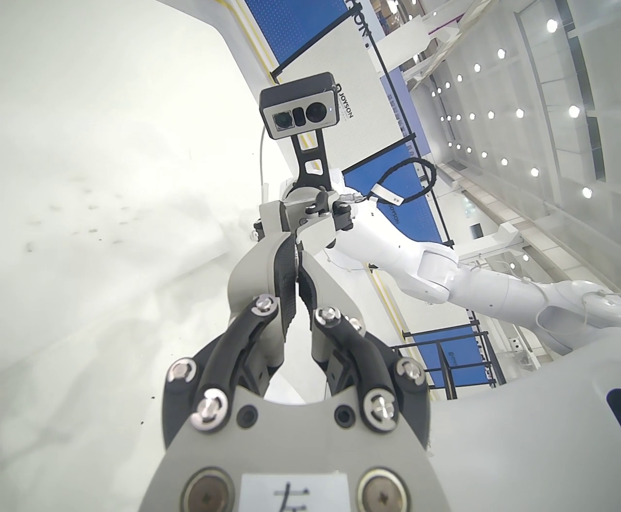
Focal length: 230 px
I want to know how far the spot at pixel [365, 289] is from the camera. Tell me briefly.
Somewhere near 314.4cm.
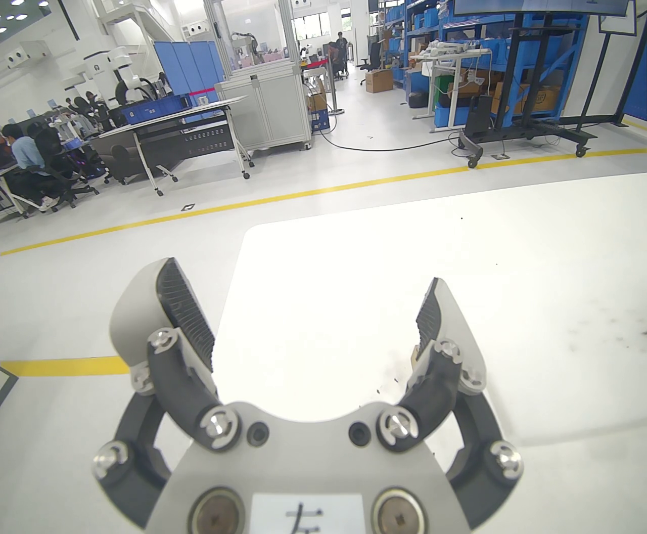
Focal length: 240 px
I want to know how far the spot at pixel [368, 219] is from the camera. Tell me briefly.
Somewhere near 46.4cm.
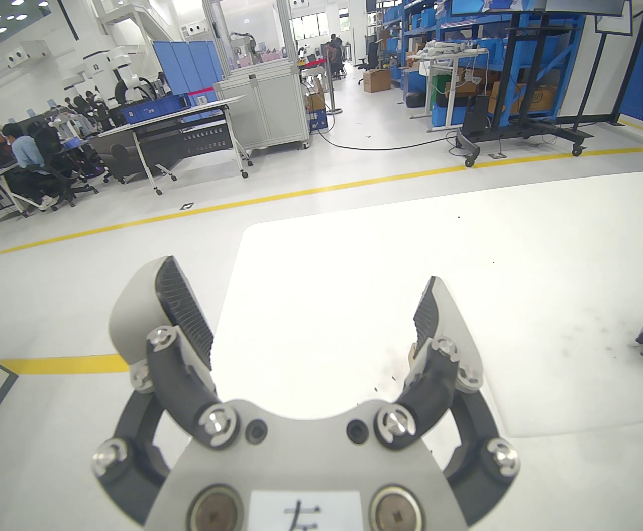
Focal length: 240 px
I want to know how far the spot at pixel [523, 74] is from the camera. Tell me briefly.
Somewhere near 200.1cm.
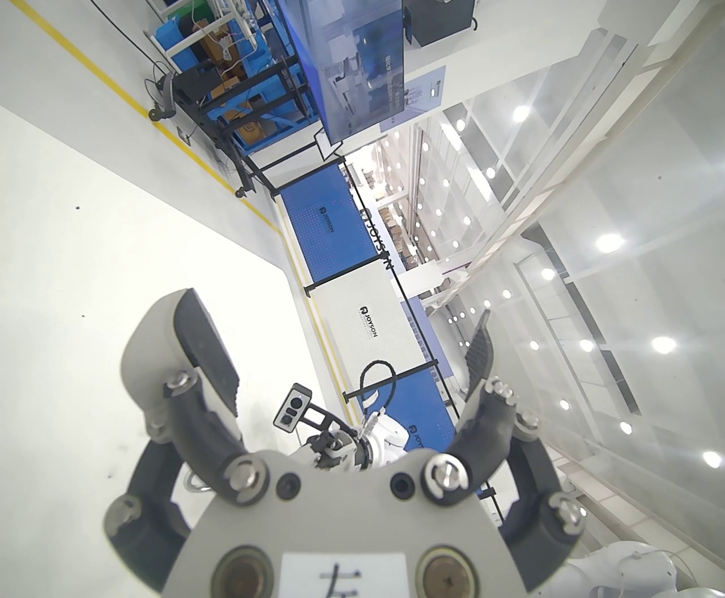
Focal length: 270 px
I want to know how far the spot at pixel [390, 221] is from the camera. Tell me briefly.
Somewhere near 756.5cm.
